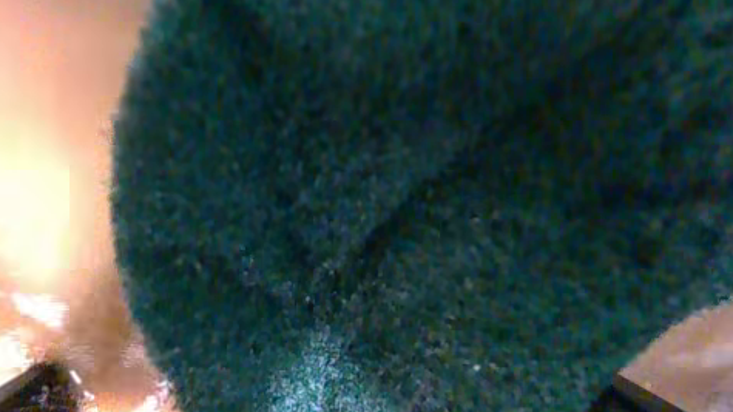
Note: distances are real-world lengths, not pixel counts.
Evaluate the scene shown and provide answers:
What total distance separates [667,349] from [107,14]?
0.341 feet

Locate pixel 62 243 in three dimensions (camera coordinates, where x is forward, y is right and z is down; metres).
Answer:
(0.078, -0.050, 0.006)

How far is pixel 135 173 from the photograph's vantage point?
66 mm

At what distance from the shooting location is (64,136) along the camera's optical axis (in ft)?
0.22

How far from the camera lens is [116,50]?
2.42 inches

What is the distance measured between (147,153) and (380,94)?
32mm

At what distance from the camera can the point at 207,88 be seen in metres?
0.06

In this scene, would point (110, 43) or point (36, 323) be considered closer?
point (110, 43)

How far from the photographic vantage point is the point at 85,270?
0.08 metres

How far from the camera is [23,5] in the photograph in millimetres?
58

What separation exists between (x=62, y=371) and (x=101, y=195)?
0.115ft

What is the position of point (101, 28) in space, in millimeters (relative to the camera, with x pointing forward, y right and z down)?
(60, -34, -23)

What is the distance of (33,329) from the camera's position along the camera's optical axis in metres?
0.09

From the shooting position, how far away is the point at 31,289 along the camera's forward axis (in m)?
0.08

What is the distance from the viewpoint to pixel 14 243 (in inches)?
3.05

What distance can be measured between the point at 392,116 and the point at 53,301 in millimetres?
68

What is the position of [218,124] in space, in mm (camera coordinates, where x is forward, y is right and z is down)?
(66, -20, -11)

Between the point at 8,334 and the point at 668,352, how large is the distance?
121mm

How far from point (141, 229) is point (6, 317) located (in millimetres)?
43
